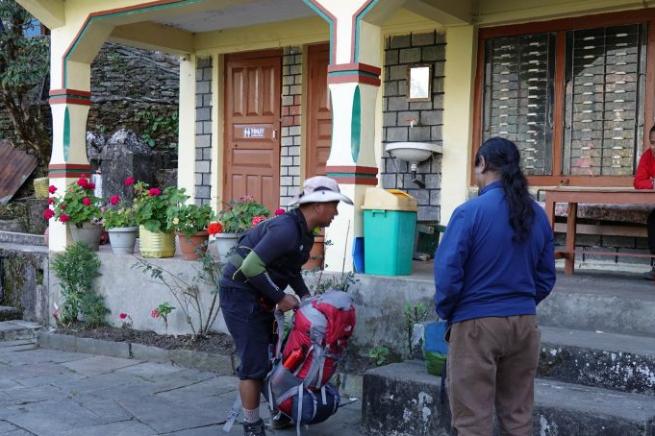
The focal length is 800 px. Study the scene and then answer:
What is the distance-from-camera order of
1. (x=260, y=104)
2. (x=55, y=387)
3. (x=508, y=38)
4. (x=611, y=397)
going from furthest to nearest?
(x=260, y=104), (x=508, y=38), (x=55, y=387), (x=611, y=397)

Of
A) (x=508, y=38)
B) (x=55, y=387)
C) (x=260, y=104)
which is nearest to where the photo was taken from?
(x=55, y=387)

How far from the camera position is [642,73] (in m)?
7.46

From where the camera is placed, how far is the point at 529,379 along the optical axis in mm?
3719

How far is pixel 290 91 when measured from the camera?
10.1 m

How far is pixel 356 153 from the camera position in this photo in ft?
22.1

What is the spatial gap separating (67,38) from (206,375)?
4.46 metres

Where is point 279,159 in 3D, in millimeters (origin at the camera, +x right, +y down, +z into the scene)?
(-609, -738, 10219)

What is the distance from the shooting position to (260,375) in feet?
15.2

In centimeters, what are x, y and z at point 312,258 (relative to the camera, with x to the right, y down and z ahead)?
(-14, 37, 715)

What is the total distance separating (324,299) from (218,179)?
6291 mm

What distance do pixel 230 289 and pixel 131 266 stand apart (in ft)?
13.5

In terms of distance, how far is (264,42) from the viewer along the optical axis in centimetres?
1032

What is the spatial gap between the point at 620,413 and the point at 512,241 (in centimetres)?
126

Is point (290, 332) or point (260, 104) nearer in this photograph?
point (290, 332)

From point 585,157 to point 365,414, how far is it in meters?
4.01

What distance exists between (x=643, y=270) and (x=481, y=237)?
14.1ft

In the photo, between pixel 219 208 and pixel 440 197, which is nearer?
pixel 440 197

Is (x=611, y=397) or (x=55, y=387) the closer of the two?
(x=611, y=397)

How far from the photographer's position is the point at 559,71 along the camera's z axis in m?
7.94

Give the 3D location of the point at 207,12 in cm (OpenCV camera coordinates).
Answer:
(-143, -246, 971)

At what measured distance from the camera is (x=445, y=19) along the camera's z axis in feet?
27.3

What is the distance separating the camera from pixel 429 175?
8.70 meters
